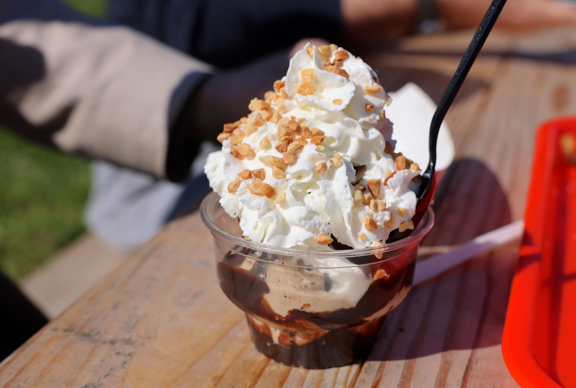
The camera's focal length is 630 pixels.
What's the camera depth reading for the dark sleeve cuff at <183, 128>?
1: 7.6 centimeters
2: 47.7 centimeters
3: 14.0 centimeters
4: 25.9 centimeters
2
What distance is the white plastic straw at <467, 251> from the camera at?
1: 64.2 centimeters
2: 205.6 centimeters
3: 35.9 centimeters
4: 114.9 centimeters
3
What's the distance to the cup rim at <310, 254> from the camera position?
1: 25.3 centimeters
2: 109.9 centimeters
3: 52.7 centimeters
1
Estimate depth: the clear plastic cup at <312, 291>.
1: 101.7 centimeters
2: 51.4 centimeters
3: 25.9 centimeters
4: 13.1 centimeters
3
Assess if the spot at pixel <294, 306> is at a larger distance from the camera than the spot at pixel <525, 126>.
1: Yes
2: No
2
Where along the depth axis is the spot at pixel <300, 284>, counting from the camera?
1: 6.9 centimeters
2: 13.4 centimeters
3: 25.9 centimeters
3
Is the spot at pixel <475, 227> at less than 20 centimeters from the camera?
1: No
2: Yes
1
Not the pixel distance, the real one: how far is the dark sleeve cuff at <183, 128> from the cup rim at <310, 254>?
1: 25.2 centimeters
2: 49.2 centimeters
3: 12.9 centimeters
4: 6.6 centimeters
1
